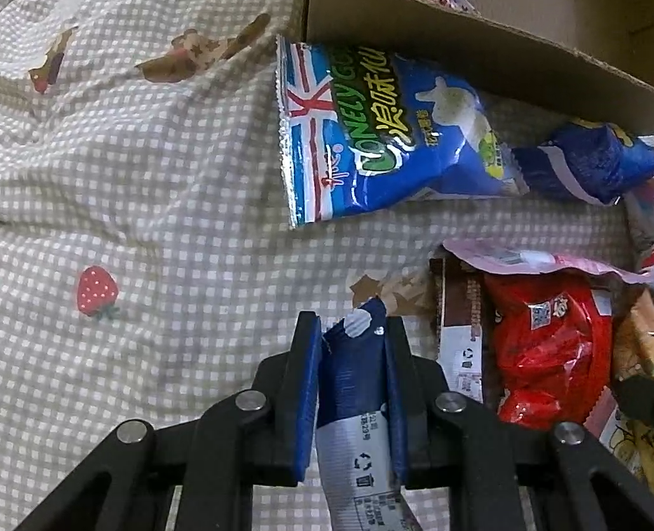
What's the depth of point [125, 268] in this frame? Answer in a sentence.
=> The camera is 0.163 metres from point [125, 268].
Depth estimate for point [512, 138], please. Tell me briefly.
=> 0.199 metres, roughly.
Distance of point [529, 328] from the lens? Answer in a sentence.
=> It's about 0.150 metres away.
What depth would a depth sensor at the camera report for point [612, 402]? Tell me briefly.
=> Around 0.141 metres.
